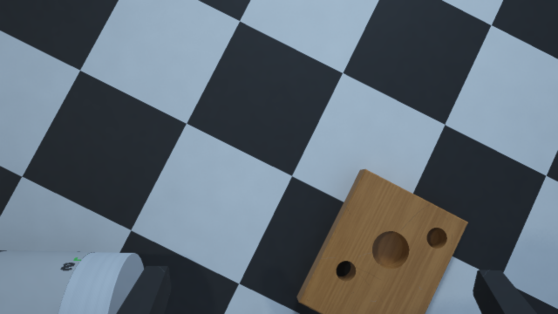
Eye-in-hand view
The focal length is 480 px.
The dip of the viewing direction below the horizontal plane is 85°.
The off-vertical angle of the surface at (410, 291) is 90°.
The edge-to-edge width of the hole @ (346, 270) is 0.8 centimeters.
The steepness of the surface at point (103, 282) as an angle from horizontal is 53°.
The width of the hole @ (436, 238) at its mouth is 0.9 centimeters.
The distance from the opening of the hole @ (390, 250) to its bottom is 0.9 centimeters.
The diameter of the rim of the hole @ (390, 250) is 1.6 centimeters.
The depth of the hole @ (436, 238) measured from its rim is 1.0 centimeters.
